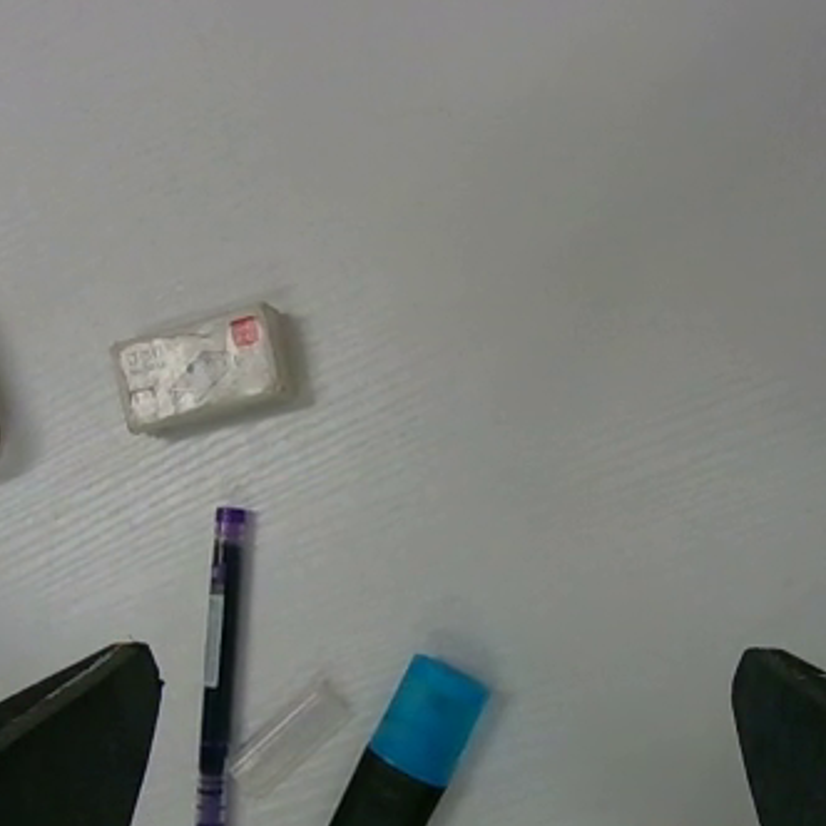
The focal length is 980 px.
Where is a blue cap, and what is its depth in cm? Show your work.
Position in the image: (439, 702)
Opposite edges: (404, 772), (455, 670)
Size in pixels = √((455 - 404)² + (772 - 670)²) = 114 px
True size ≈ 3.4 cm
Distance from the camera = focal length · true size / size in pixels = 980 · 3.4 / 114 = 29.2 cm
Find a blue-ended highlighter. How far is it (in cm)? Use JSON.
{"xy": [406, 770], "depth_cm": 29.0}
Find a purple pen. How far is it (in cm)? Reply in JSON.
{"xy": [230, 521], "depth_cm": 31.6}
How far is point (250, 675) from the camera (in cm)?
31.7
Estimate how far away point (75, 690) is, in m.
0.122
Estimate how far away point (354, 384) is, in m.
0.315
